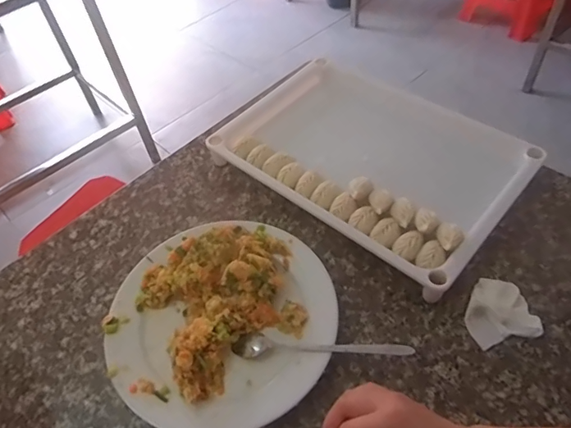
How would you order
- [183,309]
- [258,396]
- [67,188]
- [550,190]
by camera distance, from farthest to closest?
[67,188] → [550,190] → [183,309] → [258,396]

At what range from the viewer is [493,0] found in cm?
200.5

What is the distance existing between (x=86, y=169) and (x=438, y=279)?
161.0 centimetres

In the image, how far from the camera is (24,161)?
1.90 meters

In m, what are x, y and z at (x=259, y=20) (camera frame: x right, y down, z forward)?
(-0.128, -0.958, 2.261)

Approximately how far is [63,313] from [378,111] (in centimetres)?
51.3

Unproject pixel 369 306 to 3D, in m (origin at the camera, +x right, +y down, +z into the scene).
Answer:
(0.095, 0.105, 0.519)

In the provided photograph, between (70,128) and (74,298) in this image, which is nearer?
(74,298)

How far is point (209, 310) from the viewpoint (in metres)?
0.49

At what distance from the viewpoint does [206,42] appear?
2.12m

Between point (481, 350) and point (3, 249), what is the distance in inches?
65.12

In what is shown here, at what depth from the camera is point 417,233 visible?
524 millimetres

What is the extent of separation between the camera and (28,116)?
197.9 centimetres

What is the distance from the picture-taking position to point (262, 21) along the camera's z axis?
2248 millimetres

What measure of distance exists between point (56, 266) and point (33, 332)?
0.294 ft

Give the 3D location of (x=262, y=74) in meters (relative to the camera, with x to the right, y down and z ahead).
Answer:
(-0.104, -0.621, 2.031)

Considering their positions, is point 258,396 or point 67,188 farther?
point 67,188

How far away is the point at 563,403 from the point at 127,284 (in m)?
0.47

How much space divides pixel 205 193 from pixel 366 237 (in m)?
0.24

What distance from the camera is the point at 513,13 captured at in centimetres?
195.4

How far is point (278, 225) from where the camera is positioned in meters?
0.60

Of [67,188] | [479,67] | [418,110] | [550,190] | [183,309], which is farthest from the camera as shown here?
[479,67]

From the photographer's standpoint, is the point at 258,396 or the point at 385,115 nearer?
the point at 258,396
